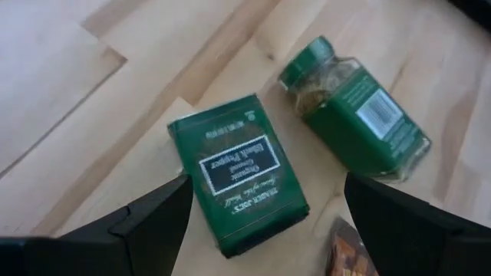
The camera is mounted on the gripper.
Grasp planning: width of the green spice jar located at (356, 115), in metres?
0.053 m
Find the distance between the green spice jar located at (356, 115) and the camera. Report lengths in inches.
6.1 in
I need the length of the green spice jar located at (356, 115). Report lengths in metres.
0.107 m
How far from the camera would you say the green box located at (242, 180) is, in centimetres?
14.1 cm
